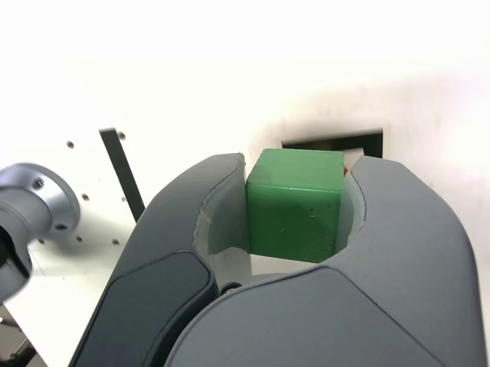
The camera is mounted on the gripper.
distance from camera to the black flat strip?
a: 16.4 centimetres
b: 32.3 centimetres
b
